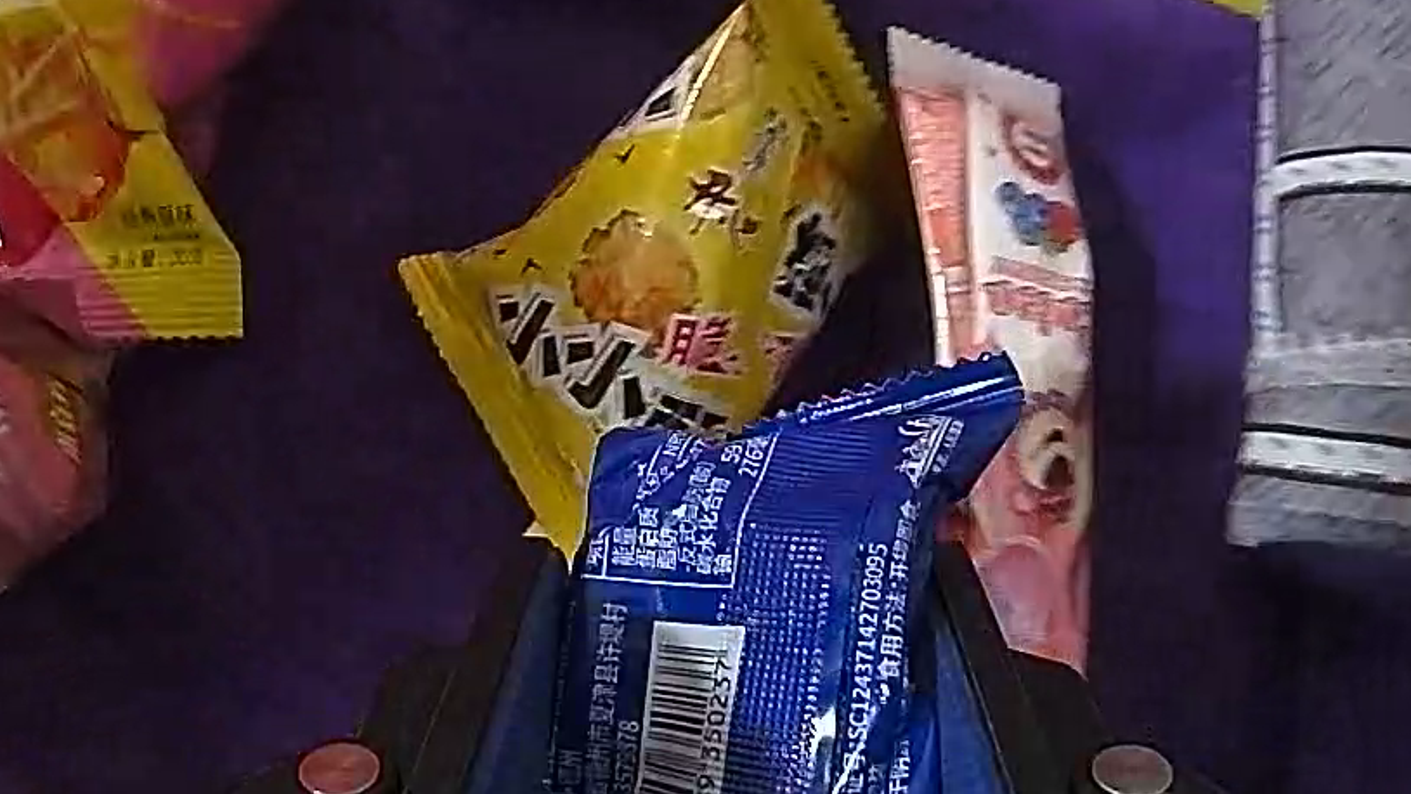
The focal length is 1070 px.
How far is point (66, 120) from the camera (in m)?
0.173
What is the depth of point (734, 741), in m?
0.100
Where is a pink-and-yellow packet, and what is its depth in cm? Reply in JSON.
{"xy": [71, 141], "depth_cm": 17.4}
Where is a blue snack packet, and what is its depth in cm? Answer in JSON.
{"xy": [775, 644], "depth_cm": 10.2}
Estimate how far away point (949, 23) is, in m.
0.181
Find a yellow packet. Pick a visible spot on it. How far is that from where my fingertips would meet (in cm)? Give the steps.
Where the fingertips would meet: pixel (745, 590), depth ~ 12.9 cm
Yellow packet: pixel (661, 245), depth ~ 14.1 cm
Ahead = object depth - fingertip depth = 14.1 - 12.9 = 1.2 cm
Right of the fingertips ~ -1.1 cm
Down from the fingertips ~ -4.3 cm
Total distance = sqrt(ahead**2 + right**2 + down**2) = sqrt(1.2**2 + (-1.1)**2 + (-4.3)**2) = 4.6 cm
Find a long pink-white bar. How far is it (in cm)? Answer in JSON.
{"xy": [1001, 297], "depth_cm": 15.0}
